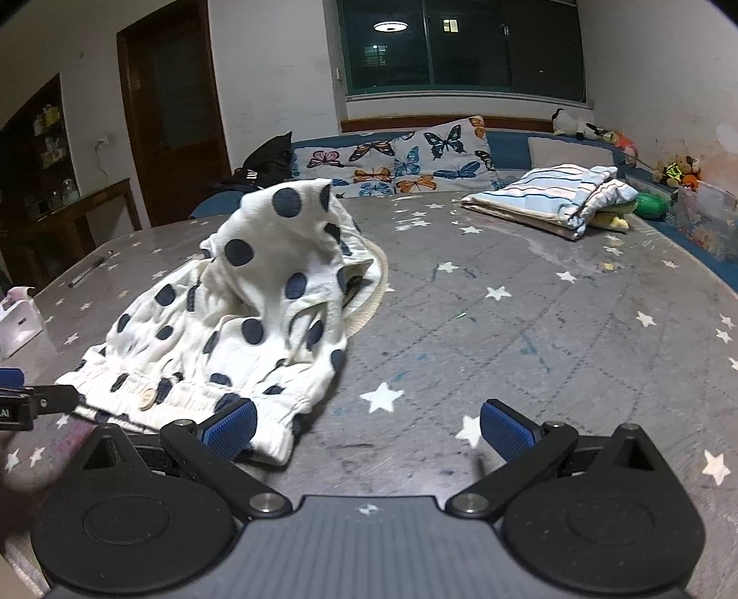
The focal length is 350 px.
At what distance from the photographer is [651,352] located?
20.0 cm

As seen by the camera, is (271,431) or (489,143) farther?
(489,143)

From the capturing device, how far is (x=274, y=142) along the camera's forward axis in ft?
6.228

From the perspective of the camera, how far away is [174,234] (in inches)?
23.91

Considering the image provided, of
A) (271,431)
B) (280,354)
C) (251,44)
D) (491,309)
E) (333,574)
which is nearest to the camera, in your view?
(333,574)

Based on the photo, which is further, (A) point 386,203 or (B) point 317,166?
(B) point 317,166

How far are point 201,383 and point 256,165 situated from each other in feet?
6.600

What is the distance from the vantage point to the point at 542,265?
33.5 centimetres

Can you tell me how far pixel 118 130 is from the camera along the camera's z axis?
199.5 centimetres

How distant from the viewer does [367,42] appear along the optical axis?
2230 millimetres

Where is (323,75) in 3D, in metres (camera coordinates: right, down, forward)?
(-0.285, -1.420, 1.848)

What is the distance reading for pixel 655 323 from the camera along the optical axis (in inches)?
8.96

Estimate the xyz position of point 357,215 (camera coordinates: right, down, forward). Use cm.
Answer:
(-1.7, -13.2, 53.4)

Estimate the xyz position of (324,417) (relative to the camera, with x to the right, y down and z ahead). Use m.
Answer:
(-0.026, 0.069, 0.194)

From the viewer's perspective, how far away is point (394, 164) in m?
1.842

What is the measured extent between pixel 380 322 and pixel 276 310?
0.270 feet

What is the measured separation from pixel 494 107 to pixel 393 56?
89.6cm

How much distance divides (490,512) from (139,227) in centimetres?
314.9

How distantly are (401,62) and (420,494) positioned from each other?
2.964 m

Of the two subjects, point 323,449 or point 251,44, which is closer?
point 323,449

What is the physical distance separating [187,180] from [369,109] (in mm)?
1502

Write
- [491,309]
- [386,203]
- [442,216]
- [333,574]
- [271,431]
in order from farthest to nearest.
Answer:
[386,203] > [442,216] > [491,309] > [271,431] > [333,574]

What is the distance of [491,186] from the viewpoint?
180.7 cm
